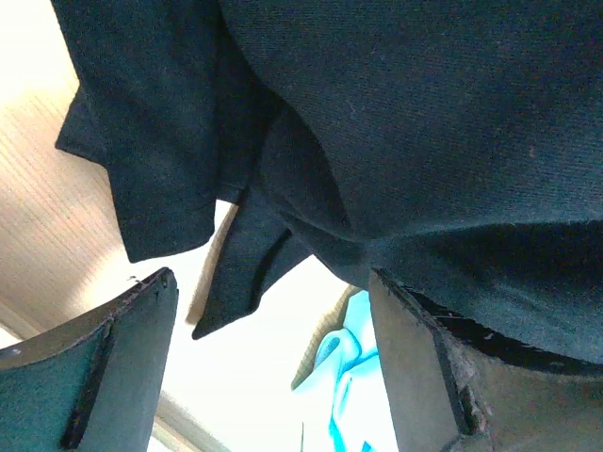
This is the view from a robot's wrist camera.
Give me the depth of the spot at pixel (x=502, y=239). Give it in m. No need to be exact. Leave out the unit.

0.12

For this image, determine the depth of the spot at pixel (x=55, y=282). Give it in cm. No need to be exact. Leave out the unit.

15

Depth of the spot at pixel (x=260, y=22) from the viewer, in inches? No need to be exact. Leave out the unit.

5

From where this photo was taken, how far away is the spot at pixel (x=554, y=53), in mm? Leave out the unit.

75

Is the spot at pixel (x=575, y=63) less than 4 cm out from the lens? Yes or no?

No.

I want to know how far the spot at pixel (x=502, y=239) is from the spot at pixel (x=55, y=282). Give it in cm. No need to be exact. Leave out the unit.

16

